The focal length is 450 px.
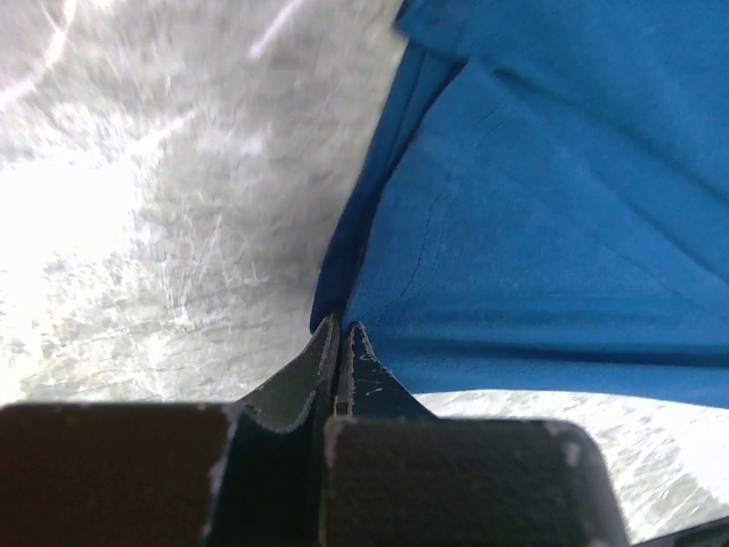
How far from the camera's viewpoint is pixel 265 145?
144 mm

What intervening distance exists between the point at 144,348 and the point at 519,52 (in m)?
0.17

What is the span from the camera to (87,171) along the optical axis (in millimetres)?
131

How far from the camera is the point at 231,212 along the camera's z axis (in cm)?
15.1

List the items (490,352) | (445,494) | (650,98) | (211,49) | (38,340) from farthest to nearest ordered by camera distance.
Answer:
1. (490,352)
2. (650,98)
3. (38,340)
4. (211,49)
5. (445,494)

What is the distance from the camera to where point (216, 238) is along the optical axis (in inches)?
6.04

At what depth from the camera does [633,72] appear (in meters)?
0.17

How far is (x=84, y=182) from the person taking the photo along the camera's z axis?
133 mm

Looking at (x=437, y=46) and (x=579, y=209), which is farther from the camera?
(x=579, y=209)

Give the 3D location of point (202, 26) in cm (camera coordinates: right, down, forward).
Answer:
(-4.5, -7.0, 12.4)

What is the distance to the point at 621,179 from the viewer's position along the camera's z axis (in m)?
0.19

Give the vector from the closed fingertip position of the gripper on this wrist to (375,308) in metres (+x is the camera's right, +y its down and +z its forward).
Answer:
(0.011, -0.004, 0.036)

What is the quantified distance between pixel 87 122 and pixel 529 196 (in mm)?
159

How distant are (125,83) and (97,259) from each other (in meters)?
0.06

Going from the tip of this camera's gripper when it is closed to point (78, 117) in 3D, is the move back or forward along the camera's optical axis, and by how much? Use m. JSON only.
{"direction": "back", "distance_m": 0.025}

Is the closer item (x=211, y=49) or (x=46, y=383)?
(x=211, y=49)

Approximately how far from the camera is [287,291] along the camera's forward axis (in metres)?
0.17

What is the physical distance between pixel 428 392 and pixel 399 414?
0.15 m

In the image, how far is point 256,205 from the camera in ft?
0.50

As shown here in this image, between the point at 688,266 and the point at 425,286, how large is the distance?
0.474 feet

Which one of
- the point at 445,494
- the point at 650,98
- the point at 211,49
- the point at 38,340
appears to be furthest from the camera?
the point at 650,98

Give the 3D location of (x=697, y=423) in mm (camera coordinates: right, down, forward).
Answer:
(261, 114, 343)

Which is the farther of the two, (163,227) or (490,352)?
(490,352)

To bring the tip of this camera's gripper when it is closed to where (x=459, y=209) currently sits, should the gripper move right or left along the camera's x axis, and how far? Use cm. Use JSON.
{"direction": "right", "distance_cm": 4.4}

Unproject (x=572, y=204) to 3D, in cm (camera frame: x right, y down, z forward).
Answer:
(9.0, -3.1, 19.1)

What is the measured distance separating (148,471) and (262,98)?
128 millimetres

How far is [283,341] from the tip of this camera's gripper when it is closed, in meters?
0.04
